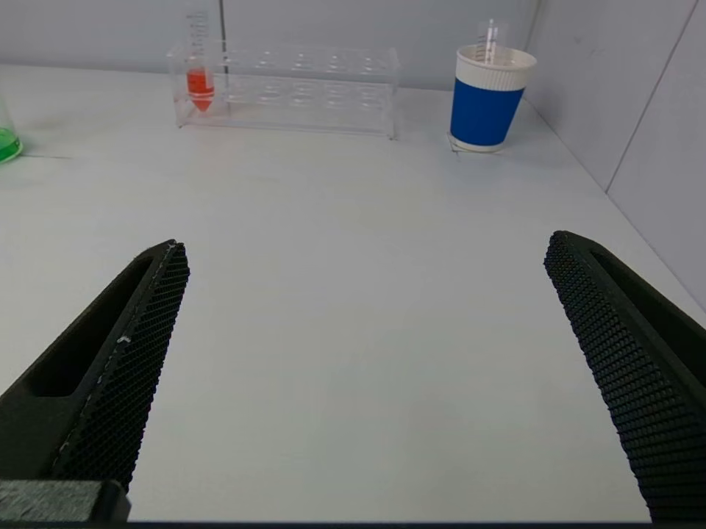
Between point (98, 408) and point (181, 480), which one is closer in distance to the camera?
point (98, 408)

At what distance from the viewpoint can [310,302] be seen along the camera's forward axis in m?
0.310

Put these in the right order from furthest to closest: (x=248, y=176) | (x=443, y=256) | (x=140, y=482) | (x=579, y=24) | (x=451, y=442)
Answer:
(x=579, y=24)
(x=248, y=176)
(x=443, y=256)
(x=451, y=442)
(x=140, y=482)

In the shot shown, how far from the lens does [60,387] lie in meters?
0.081

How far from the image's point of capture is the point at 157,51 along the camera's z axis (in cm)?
64.3

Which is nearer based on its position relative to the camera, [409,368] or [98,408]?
[98,408]

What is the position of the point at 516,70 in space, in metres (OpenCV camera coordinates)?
(0.150, -0.179, 0.451)

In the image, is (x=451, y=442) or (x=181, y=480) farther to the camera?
(x=451, y=442)

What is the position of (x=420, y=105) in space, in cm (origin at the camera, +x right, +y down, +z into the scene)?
(8.4, -20.1, 61.3)

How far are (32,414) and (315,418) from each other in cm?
18.4

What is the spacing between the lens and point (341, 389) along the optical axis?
0.258 m

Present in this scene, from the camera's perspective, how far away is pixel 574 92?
0.534 metres

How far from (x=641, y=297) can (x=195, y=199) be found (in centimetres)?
35.7

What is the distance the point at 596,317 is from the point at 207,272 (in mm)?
270

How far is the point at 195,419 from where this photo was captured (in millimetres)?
236

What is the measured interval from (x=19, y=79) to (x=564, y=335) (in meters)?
0.694

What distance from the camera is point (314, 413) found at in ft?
0.804

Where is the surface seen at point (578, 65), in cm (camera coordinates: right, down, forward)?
(24.3, -21.6, 53.0)

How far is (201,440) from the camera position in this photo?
22.7 centimetres

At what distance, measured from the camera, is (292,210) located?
1.296 feet

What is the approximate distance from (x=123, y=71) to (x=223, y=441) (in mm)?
596

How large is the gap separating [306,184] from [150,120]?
21.9cm

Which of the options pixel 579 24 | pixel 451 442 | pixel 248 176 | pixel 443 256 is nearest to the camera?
pixel 451 442
